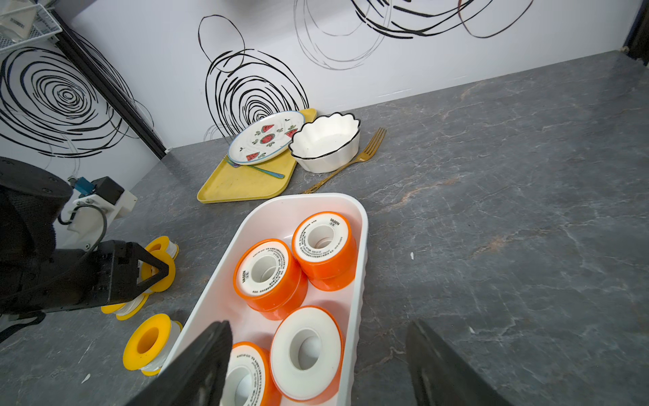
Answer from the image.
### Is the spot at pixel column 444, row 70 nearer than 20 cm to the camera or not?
No.

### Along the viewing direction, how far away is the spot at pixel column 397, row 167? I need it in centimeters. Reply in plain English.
The spot at pixel column 397, row 167 has a depth from the camera of 36.6 cm.

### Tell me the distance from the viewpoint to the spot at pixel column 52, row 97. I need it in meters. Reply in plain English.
From the lens, the spot at pixel column 52, row 97 is about 0.592 m away.

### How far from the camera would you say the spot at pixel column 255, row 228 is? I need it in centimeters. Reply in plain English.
Seen from the camera, the spot at pixel column 255, row 228 lies at a depth of 30.4 cm.

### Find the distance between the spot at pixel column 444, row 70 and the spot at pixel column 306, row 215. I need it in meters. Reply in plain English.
As the crow flies, the spot at pixel column 444, row 70 to the spot at pixel column 306, row 215 is 0.436 m.

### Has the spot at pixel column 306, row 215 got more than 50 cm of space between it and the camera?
No.

